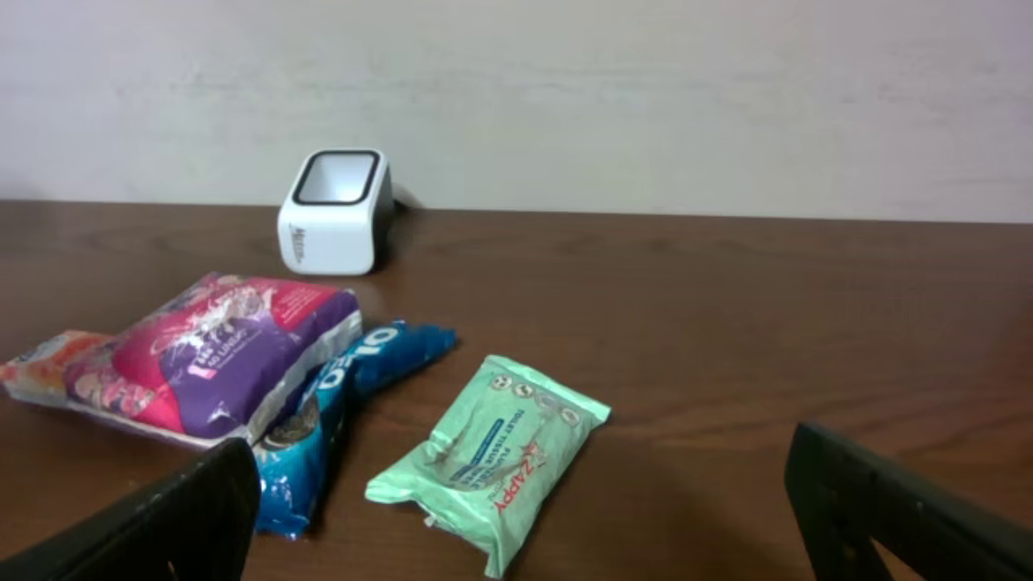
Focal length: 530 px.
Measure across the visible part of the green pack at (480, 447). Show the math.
Real size ~ 7.1 cm
Opposite edges: (440, 420), (547, 492)
Size in pixels = sqrt((547 - 440)**2 + (492 - 420)**2) = 129 px
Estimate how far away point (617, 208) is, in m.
0.60
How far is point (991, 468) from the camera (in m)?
0.29
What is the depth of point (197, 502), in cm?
7.6
